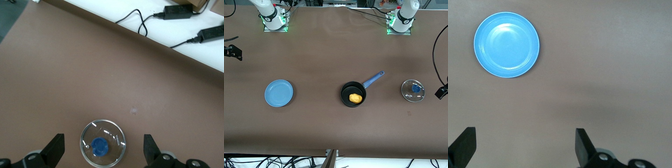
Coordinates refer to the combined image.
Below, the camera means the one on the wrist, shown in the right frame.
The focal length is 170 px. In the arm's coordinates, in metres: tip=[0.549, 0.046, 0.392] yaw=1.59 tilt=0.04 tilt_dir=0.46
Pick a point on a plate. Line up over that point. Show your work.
Plate: pixel (507, 45)
Spot straight below the gripper: (531, 69)
Gap right in the image ~ -0.074 m
Gap up in the image ~ 0.079 m
Image right, in the arm's axes = (cos(yaw), sin(yaw)) = (cos(1.59), sin(1.59)) = (-0.019, 1.000)
Image up, in the arm's axes = (-sin(yaw), cos(yaw)) = (-1.000, -0.019)
Move = gap right * image right + gap up * image up = -0.074 * (-0.019, 1.000) + 0.079 * (-1.000, -0.019) = (-0.078, -0.076) m
Goal = tip + move = (0.549, 0.046) + (-0.078, -0.076) = (0.471, -0.030) m
Distance to move = sqrt((-0.078)**2 + (-0.076)**2) = 0.109 m
Lined up to begin with (within 0.02 m)? 0.109 >= 0.02, so no
